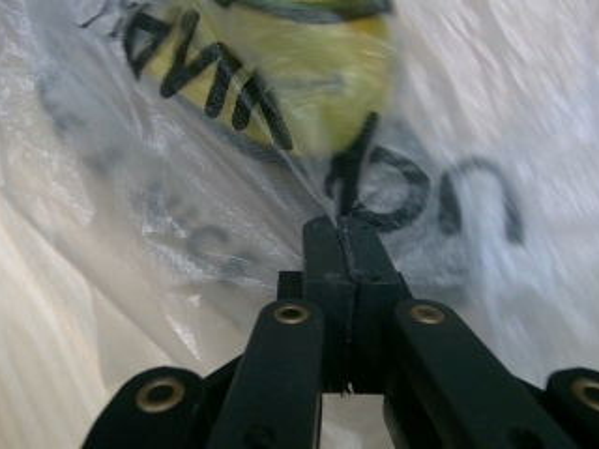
What is the depth value of the spot at pixel <558, 324>? -> Approximately 16.9 centimetres
If I drew a straight line from the spot at pixel <221, 212> to the spot at pixel <150, 204>, how long would it be? -> Approximately 3.1 centimetres
Depth reading at the spot at pixel <221, 212>? -> Approximately 17.1 centimetres
Find the depth of the spot at pixel <216, 70>. -> Approximately 17.7 centimetres
I'd like the distance from the camera to the spot at pixel <186, 274>. -> Approximately 16.6 centimetres
Roughly how far is the spot at pixel <186, 274> from the spot at pixel <558, 324> in the actual scene? -> Approximately 15.6 centimetres
Camera distance of the spot at pixel <19, 167>? -> Approximately 17.5 centimetres
